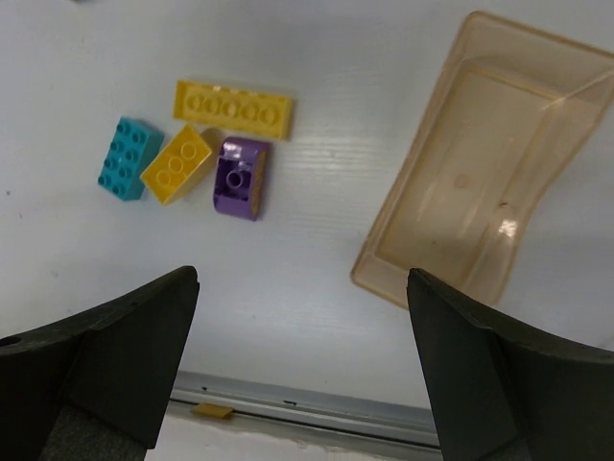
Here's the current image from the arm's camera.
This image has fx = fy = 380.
Could you work out the distance between the metal rail at pixel (288, 401) and pixel (165, 352) in centimetres? Number only.
23
Which one is closer to the lens, the metal rail at pixel (288, 401) or pixel (520, 326), in this image?
pixel (520, 326)
Which is closest to the camera between pixel (103, 198) and pixel (272, 131)?
pixel (272, 131)
How far from the camera would you say pixel (195, 264) is in centimetres? Number only.
33
Find the distance between pixel (274, 74) and the camera. [centimetres] Number only.
28
Please tell me the depth of pixel (165, 352) as seen from the camera. [centimetres] Number only.
12
Pixel (520, 326) from pixel (272, 131), distance in centimetres? Number only.
23
